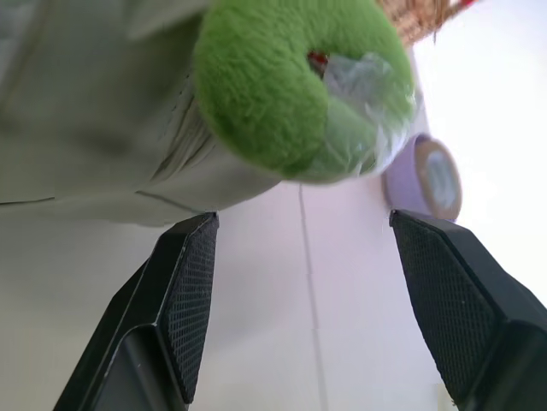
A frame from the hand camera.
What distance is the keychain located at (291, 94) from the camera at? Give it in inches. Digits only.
3
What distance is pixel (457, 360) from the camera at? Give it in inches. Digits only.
3
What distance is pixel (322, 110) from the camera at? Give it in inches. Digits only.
3
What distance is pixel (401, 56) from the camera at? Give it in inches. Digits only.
4
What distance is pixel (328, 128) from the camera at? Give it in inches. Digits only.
3
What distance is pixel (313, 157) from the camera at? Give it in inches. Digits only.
3
